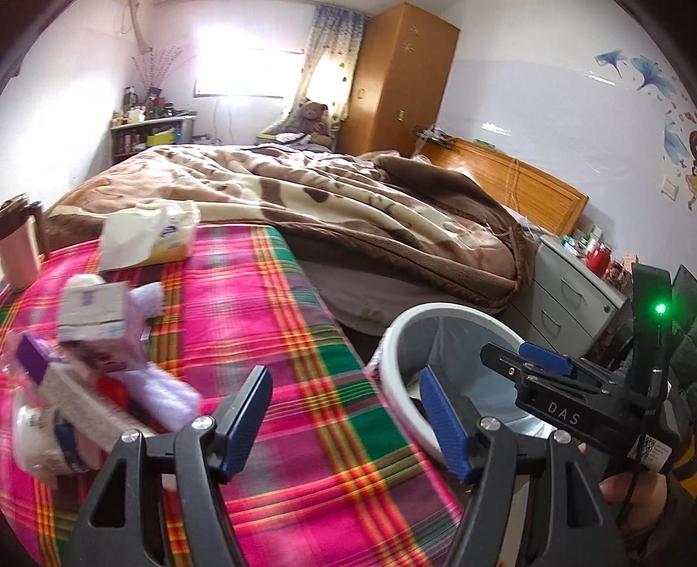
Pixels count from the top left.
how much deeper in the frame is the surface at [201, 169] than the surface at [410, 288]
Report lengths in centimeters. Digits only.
22.4

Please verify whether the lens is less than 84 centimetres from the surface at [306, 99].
No.

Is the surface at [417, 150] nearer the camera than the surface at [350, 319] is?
No.

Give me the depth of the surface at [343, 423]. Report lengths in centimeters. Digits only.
19.5

